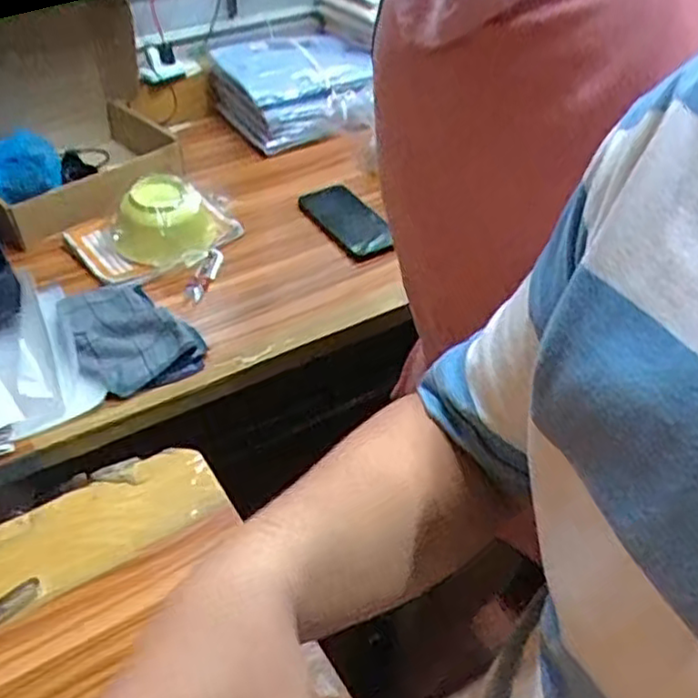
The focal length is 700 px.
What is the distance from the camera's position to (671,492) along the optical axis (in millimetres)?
229

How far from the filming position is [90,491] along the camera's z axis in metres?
0.663

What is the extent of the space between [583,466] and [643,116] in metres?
0.142

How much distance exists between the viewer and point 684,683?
0.223 meters

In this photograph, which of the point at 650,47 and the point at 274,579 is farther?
the point at 650,47

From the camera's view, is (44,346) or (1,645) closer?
(1,645)

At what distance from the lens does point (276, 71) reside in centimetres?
118.2

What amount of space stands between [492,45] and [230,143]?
0.800 meters

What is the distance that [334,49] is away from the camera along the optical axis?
1.233 meters

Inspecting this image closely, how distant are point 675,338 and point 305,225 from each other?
0.813 metres

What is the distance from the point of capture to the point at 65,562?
2.007ft

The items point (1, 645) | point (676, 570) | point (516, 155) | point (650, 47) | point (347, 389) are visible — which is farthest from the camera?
point (347, 389)

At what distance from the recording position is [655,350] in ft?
0.805

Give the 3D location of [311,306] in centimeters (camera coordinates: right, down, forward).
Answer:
(-4.6, -5.3, 87.1)

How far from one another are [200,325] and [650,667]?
68.2cm

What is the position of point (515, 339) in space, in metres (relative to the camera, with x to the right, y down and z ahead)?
(0.083, -0.005, 0.352)

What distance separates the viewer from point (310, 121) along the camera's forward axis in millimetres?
1164

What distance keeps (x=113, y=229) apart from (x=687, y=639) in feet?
2.811

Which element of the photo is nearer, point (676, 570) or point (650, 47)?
point (676, 570)

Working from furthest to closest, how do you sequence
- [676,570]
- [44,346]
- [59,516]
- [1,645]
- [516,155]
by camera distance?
[44,346] > [59,516] > [1,645] > [516,155] > [676,570]

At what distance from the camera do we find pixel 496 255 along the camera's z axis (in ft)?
1.801

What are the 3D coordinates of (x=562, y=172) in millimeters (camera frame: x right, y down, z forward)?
(140, -115, 461)

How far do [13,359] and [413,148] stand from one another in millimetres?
493
